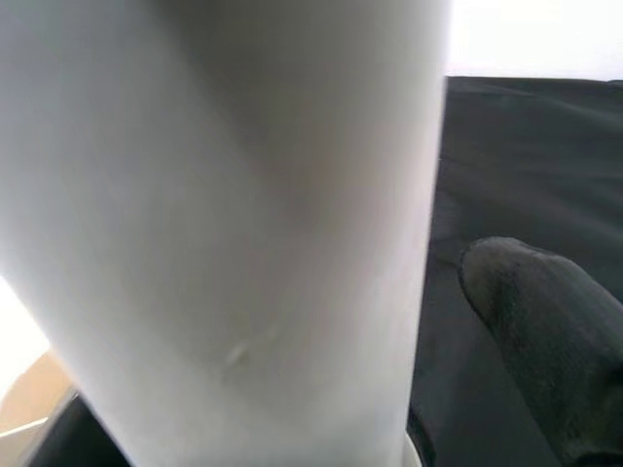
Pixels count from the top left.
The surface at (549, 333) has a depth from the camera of 3 in.
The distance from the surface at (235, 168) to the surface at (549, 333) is 2 in.
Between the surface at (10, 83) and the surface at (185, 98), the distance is 1 in.
